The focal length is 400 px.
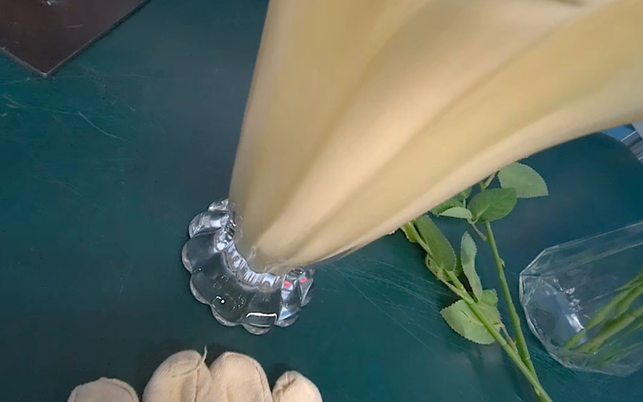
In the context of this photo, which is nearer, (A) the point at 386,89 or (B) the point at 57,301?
(A) the point at 386,89

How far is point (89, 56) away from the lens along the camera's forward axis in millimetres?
276

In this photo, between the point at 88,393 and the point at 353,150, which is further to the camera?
the point at 88,393

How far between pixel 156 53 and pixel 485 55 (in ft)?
0.947

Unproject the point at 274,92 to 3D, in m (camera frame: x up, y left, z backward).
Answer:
(0.034, 0.017, -0.136)

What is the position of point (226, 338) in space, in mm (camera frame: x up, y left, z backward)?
(-74, 56, -226)

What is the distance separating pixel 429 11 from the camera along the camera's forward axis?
0.281 feet

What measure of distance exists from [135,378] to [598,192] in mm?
584

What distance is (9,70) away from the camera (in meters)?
0.241

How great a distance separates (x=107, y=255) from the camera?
0.709 ft

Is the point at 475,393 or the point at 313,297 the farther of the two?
the point at 475,393

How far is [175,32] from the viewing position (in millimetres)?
333

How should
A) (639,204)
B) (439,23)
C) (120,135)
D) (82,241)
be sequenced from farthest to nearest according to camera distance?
1. (639,204)
2. (120,135)
3. (82,241)
4. (439,23)

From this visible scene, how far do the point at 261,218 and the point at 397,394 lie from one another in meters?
0.156

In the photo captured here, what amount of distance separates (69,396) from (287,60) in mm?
174

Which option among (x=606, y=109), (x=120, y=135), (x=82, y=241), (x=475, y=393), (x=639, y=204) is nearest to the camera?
(x=606, y=109)

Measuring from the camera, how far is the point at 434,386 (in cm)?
28.1

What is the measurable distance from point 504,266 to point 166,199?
0.994ft

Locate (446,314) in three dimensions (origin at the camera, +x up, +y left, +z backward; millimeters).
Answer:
(-81, -92, -316)

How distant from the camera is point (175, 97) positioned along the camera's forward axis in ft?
0.971

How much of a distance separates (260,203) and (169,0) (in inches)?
10.45

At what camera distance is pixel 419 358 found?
0.942 ft

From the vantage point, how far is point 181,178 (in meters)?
0.264
